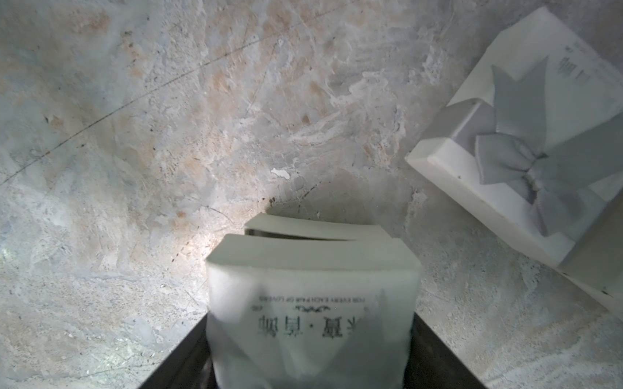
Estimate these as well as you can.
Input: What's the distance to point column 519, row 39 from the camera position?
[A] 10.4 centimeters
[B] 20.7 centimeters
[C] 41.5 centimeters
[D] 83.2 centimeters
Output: A
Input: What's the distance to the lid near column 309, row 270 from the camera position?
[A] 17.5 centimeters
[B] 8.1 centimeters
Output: B
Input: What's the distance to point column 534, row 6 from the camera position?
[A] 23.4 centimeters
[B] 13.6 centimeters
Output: B
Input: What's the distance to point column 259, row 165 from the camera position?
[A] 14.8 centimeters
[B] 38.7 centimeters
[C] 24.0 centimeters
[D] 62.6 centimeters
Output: A
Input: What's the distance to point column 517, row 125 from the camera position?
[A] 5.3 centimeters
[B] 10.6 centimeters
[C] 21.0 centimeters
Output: B
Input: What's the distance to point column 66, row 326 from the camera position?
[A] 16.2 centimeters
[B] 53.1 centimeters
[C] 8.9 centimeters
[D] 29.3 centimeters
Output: A
